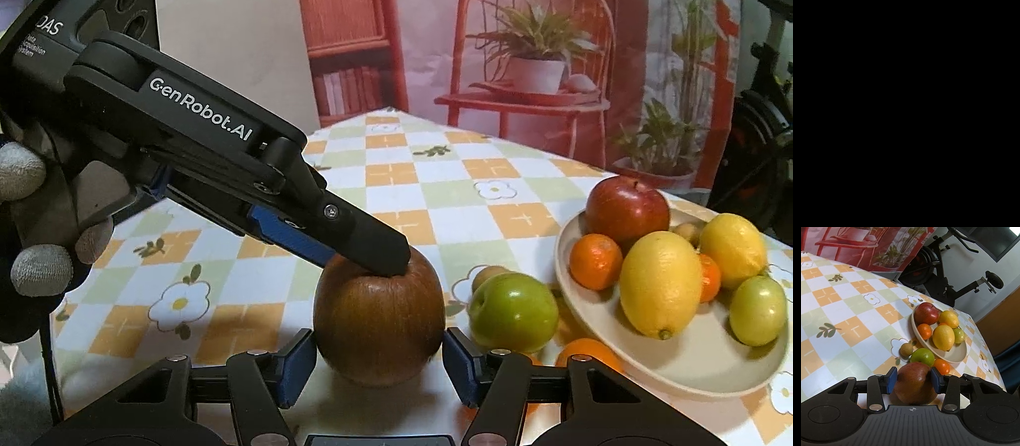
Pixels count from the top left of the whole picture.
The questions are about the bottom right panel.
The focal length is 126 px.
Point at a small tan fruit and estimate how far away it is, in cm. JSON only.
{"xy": [906, 350], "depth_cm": 23.5}
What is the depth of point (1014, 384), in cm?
54.9
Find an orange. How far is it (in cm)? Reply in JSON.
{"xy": [942, 366], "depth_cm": 25.0}
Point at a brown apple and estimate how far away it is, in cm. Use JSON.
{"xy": [916, 384], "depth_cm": 14.1}
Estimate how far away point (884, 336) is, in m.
0.248
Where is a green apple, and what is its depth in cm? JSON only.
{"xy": [922, 357], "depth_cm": 22.0}
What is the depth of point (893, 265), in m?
1.023
